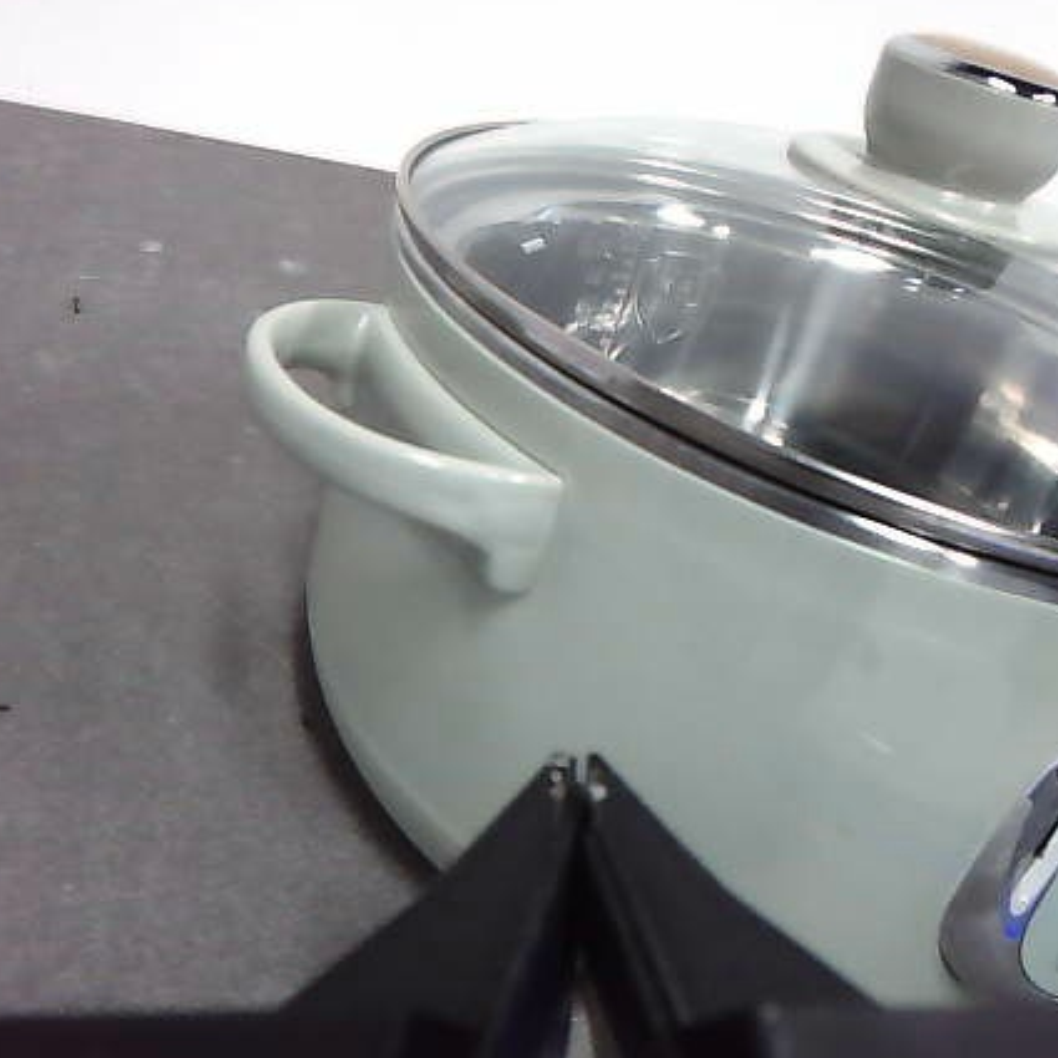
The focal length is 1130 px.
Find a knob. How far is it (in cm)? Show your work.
Location: (974, 120)
Endpoints: (949, 188), (995, 49)
Size in the image = √((995 − 949)² + (188 − 49)²) = 146 px
Physical size ≈ 3.2 cm
Depth = focal length × physical size / size in the image = 1130 × 3.2 / 146 = 24.8 cm
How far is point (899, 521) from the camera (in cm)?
17.6
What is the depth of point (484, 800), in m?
0.23
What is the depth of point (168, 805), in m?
0.27
